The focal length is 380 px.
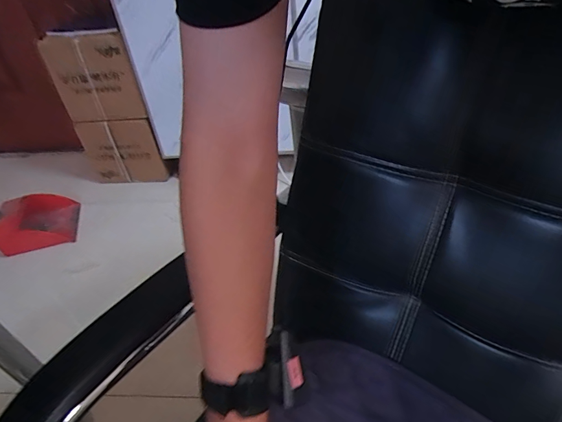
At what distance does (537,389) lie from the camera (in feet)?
1.254

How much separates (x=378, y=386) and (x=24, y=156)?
2.246m

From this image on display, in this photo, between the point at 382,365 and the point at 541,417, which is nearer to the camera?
the point at 541,417

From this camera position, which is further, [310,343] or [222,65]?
[310,343]

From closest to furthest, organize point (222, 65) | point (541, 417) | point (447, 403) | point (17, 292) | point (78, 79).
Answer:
1. point (222, 65)
2. point (541, 417)
3. point (447, 403)
4. point (17, 292)
5. point (78, 79)

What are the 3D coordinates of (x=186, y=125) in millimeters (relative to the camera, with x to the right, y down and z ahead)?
(-74, -67, 296)

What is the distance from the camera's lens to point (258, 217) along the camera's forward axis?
12.20 inches

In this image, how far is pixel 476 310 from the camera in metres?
0.406

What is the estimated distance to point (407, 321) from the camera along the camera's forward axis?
454 mm

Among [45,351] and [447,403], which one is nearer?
[447,403]

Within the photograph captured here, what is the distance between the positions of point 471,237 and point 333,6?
0.293 meters

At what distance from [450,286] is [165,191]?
4.918 ft

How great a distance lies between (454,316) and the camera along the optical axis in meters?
0.421

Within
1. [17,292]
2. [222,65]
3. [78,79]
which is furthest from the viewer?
[78,79]

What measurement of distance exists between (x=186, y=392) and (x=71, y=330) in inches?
24.68

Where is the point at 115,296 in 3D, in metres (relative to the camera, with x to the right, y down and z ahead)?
(-0.671, 0.345, 1.531)

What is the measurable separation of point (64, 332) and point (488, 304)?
1.395m

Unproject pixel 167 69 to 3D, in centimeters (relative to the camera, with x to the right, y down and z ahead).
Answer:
(-43.2, -53.8, 143.6)

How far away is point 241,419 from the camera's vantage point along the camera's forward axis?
0.302 metres

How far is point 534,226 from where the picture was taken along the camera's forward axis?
1.185 feet

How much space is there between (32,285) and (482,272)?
1342 millimetres

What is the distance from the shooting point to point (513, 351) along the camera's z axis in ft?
1.299

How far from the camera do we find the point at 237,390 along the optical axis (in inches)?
11.72
